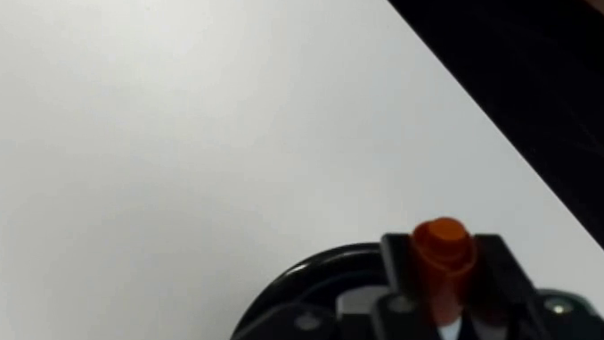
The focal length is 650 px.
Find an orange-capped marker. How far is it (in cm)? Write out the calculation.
Pixel: (444, 244)
Edge pixels: (436, 219), (461, 310)
Span in the image = sqrt((461 - 436)^2 + (310 - 219)^2) = 94 px
Real span: about 2.3 cm
Depth = focal length * real span / span in the image = 650 * 2.3 / 94 = 15.9 cm
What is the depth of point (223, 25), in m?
0.303
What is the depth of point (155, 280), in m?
0.282
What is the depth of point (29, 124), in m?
0.283
